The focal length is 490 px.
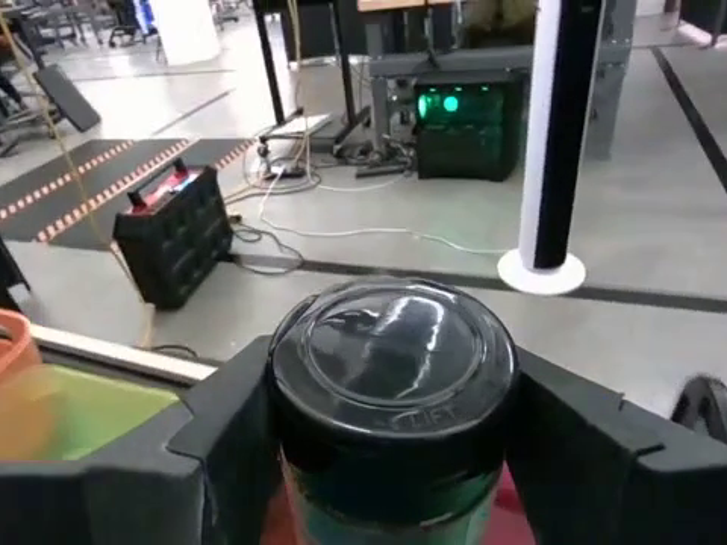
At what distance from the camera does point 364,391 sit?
0.083m

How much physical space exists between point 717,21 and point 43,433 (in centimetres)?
521.7

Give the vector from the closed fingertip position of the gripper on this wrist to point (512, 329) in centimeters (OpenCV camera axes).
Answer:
(46.9, 16.3, 148.0)

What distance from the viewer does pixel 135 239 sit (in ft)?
5.577

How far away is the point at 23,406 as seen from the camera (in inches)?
11.33

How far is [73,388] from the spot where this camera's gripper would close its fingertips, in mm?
262

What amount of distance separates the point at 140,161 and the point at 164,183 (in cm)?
168.3

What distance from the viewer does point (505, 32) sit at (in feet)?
8.270

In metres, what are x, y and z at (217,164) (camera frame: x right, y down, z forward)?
(-0.950, -0.702, 3.138)

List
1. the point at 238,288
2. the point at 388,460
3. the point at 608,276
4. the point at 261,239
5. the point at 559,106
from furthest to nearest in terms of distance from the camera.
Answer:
the point at 261,239 → the point at 238,288 → the point at 608,276 → the point at 559,106 → the point at 388,460

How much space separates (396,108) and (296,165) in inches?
26.16

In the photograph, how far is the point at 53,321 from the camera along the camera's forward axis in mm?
1931

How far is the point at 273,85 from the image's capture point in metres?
3.147

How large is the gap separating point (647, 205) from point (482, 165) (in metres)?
0.757

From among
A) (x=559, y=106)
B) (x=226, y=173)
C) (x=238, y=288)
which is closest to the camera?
(x=559, y=106)

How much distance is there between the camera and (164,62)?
5.441 m

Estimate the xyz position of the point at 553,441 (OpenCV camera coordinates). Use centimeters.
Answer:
(3.0, 2.7, 7.9)

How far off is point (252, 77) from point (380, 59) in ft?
8.791

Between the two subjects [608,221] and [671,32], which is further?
[671,32]

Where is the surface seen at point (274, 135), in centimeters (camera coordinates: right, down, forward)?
(-56.3, -86.5, 307.5)

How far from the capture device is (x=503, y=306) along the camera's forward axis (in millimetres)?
1686

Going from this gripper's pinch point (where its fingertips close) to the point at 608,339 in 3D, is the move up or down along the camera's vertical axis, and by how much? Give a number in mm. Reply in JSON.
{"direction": "down", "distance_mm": 184}

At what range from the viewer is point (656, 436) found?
6.5cm

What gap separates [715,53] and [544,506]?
5016mm

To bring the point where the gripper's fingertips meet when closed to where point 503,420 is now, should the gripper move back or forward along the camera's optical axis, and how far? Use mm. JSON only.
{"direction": "back", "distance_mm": 27}

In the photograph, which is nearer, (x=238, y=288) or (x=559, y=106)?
(x=559, y=106)

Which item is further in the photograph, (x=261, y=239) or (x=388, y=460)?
(x=261, y=239)
